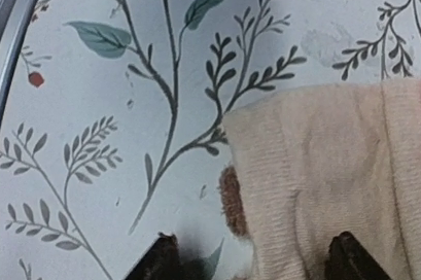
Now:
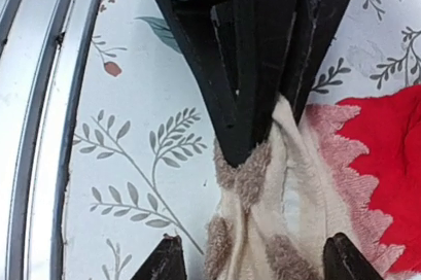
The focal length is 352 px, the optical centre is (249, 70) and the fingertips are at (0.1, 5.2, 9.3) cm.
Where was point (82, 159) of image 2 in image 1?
[1, 174]
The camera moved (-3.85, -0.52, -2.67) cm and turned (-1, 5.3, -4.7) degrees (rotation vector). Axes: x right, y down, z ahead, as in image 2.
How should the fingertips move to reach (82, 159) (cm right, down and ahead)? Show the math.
Same point in image 1: (1, 174)
Lens distortion: too large to triangulate
Depth by eye ≈ 12.0 cm
Right of the camera ≈ -6.3 cm
Down from the camera ≈ 3.4 cm
Offset = (right, down, depth) - fingertips = (-6.3, 3.4, 12.0) - (0.1, 5.2, 9.3) = (-6.4, -1.8, 2.7) cm
Between the fingers? no
